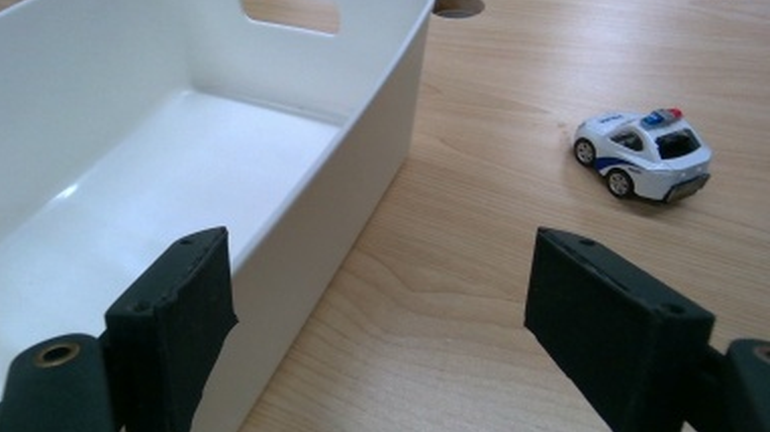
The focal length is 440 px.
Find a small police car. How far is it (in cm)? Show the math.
Pixel: (645, 152)
Endpoints: (642, 116), (642, 196)
Apparent size = 196 - 116 = 80 px
Physical size ≈ 4.0 cm
Depth = focal length × physical size / apparent size = 440 × 4.0 / 80 = 22.0 cm
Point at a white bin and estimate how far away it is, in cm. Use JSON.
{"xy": [134, 118], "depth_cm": 29.9}
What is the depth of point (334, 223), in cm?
18.2
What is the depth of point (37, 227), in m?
0.253
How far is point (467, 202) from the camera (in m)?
0.240
